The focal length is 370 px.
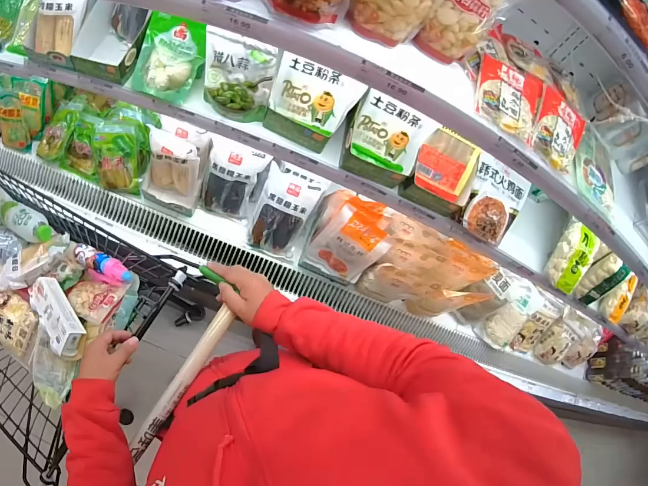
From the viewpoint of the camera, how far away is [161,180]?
3.029ft

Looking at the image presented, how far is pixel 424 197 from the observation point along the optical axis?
0.767m

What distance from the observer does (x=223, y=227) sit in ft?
3.250

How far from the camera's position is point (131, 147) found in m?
0.864

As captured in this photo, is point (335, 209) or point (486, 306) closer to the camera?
point (335, 209)

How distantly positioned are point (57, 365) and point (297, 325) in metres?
0.641

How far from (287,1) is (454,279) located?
35.46 inches

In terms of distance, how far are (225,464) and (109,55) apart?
2.711 feet

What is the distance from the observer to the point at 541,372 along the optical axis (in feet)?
4.297

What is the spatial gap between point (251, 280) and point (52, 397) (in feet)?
1.974

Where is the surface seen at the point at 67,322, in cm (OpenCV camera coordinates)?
(-54.3, 18.1, 63.1)

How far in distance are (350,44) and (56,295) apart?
2.619 feet

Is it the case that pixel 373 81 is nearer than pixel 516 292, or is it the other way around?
pixel 373 81

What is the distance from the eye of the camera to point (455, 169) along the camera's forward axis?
2.414ft

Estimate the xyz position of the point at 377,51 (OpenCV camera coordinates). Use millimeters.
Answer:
(90, -271, 472)

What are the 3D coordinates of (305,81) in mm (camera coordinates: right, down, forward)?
(-26, -307, 651)

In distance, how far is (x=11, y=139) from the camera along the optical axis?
768 millimetres

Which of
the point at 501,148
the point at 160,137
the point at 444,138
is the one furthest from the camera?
the point at 160,137

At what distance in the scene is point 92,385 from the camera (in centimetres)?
39.5

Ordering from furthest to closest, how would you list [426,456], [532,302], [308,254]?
1. [532,302]
2. [308,254]
3. [426,456]

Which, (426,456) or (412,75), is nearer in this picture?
(426,456)

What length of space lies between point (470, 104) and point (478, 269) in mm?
630

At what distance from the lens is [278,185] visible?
3.067 feet
